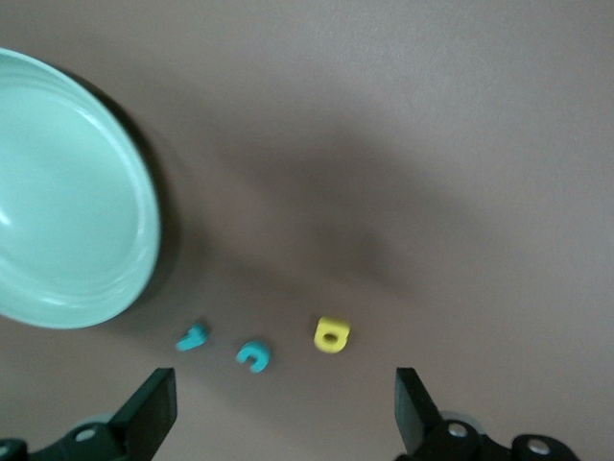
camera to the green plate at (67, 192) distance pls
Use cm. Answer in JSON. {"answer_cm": 27.5}
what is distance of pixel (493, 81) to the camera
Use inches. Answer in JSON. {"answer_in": 8.5}
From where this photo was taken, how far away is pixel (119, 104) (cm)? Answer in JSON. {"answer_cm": 25.0}
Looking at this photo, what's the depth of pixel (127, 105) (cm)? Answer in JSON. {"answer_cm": 24.9}
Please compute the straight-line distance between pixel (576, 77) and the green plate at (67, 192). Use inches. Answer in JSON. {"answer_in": 13.5}
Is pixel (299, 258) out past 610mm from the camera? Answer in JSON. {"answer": false}
